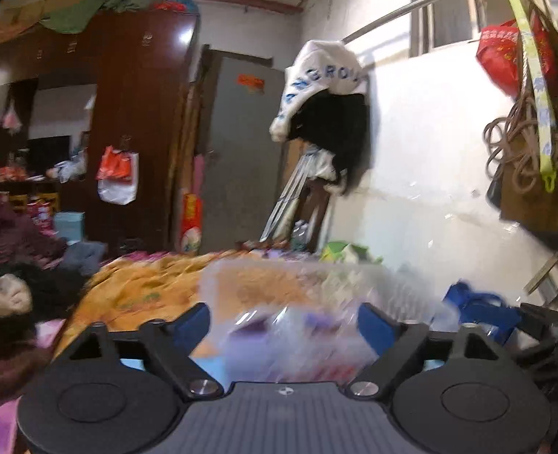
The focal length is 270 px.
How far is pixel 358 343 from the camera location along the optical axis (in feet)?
0.711

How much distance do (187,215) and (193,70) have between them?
150.7 centimetres

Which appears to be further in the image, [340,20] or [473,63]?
[340,20]

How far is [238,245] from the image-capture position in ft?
6.053

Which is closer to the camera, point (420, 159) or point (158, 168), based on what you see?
point (420, 159)

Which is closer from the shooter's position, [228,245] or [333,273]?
[333,273]

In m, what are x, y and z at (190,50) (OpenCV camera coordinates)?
(-0.818, -1.650, 2.039)

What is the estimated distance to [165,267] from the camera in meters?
1.118

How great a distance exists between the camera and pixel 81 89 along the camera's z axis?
1.953m

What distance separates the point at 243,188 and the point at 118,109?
4.677 ft

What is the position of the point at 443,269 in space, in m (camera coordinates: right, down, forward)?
(0.575, 0.140, 0.814)

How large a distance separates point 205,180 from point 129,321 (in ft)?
6.420

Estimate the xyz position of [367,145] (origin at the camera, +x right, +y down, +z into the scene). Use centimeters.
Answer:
(45.6, -42.8, 131.4)

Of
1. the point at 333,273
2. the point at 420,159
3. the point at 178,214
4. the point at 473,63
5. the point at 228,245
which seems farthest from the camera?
the point at 228,245

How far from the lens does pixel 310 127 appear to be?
1.242m

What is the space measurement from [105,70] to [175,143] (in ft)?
3.271

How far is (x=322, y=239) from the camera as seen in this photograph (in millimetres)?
1713

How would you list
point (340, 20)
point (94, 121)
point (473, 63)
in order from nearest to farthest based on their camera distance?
point (473, 63)
point (340, 20)
point (94, 121)

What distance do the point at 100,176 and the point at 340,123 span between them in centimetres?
187.9

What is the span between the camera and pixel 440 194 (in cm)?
86.0

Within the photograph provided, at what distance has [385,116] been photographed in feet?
3.856

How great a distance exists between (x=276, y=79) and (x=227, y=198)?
4.287ft

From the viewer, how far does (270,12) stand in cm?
239.4
